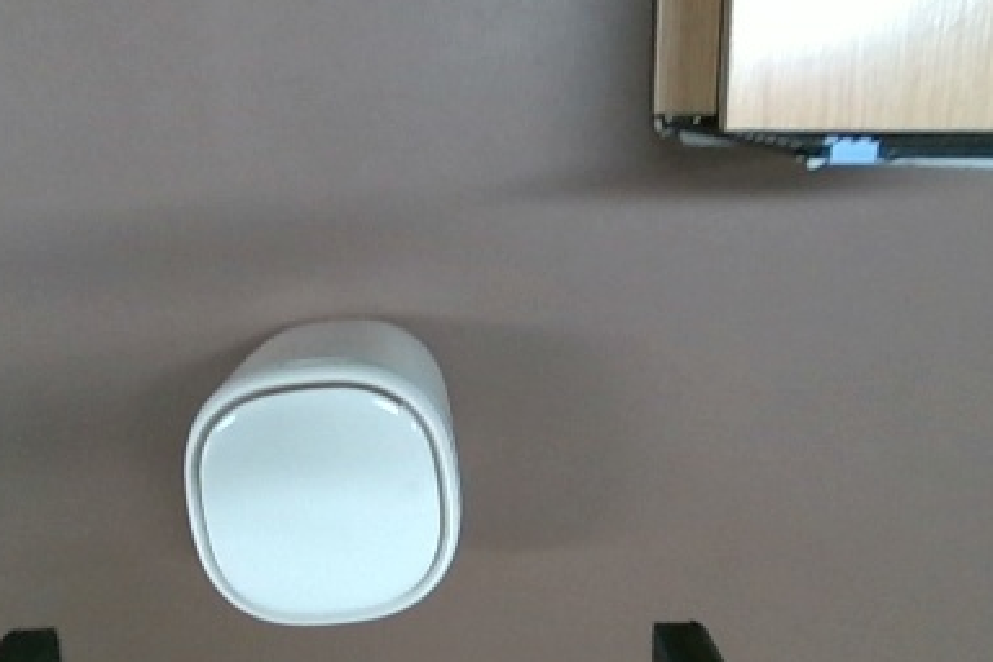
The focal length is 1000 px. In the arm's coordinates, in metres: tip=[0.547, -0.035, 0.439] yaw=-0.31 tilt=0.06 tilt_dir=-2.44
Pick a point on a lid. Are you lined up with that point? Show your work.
Lid: pixel (324, 484)
Where the gripper would land: (442, 226)
Gap right in the picture ≈ -0.056 m
Gap up in the picture ≈ -0.107 m
Picture right, in the arm's axes = (cos(yaw), sin(yaw)) = (cos(-0.31), sin(-0.31)) = (0.952, -0.305)
Picture up, in the arm's axes = (-sin(yaw), cos(yaw)) = (0.305, 0.952)
Move = gap right * picture right + gap up * picture up = -0.056 * (0.952, -0.305) + (-0.107) * (0.305, 0.952) = (-0.086, -0.085) m
Goal = tip + move = (0.547, -0.035) + (-0.086, -0.085) = (0.461, -0.120) m
Distance to move = sqrt((-0.086)^2 + (-0.085)^2) = 0.121 m
Lined up (within 0.02 m)? 0.121 >= 0.02, so no
